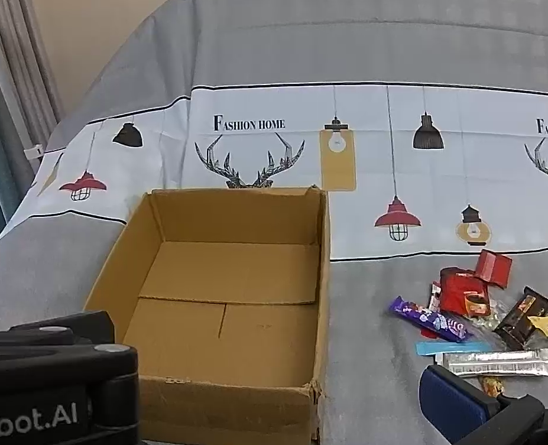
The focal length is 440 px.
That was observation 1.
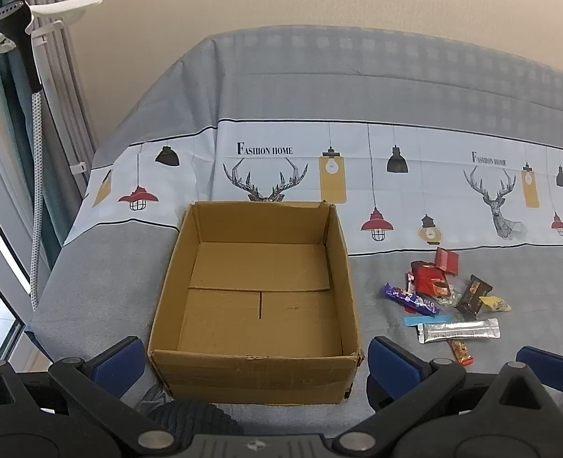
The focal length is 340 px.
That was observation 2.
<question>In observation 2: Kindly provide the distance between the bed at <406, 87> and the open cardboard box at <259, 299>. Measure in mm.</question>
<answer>about 635 millimetres</answer>
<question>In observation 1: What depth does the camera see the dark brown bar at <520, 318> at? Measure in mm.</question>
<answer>about 530 millimetres</answer>
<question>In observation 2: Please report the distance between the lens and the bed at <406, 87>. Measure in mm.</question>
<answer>about 791 millimetres</answer>
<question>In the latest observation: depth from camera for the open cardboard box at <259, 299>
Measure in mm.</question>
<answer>about 610 millimetres</answer>
